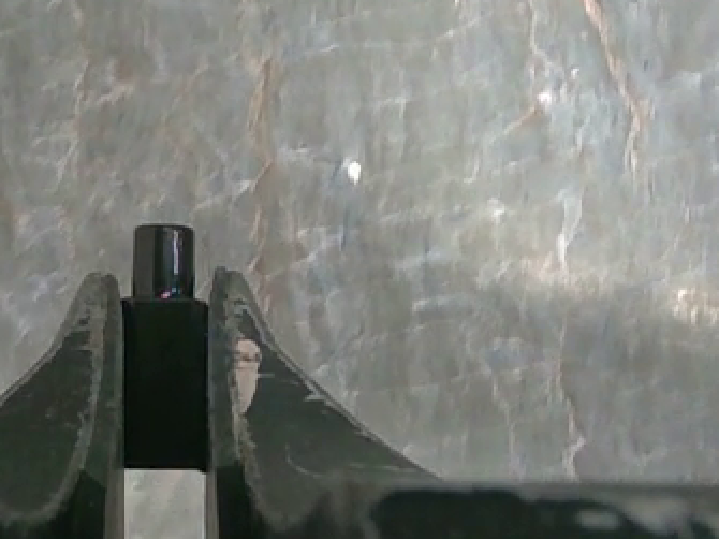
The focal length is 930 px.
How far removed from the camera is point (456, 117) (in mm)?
279

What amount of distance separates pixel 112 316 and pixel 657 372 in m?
0.22

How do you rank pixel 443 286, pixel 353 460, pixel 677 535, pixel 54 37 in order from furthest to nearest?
pixel 443 286
pixel 54 37
pixel 353 460
pixel 677 535

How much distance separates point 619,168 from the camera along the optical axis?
28.6 centimetres

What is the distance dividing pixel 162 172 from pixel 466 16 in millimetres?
101

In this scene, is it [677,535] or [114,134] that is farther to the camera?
[114,134]

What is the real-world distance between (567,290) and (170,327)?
0.19 meters

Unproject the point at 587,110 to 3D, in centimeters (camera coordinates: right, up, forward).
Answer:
(6.4, 4.7, 28.2)

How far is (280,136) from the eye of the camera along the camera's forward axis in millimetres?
277

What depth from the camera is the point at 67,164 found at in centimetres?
27.4

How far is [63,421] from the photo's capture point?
8.5cm

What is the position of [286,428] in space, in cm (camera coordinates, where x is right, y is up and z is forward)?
(-0.7, -1.4, 8.7)

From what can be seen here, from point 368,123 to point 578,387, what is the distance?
10.2 centimetres

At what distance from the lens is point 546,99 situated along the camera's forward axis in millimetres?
280

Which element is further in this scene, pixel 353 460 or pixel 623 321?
pixel 623 321

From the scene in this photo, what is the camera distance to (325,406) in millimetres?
94

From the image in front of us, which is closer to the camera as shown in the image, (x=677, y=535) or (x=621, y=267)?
(x=677, y=535)

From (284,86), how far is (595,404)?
134mm

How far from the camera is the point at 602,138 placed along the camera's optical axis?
284 millimetres

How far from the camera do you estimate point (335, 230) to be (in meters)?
0.28

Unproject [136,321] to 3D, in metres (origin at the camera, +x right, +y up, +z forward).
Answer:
(-0.029, -0.007, 0.118)

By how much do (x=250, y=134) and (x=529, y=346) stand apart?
10.5 cm

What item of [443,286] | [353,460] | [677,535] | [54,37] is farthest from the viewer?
[443,286]
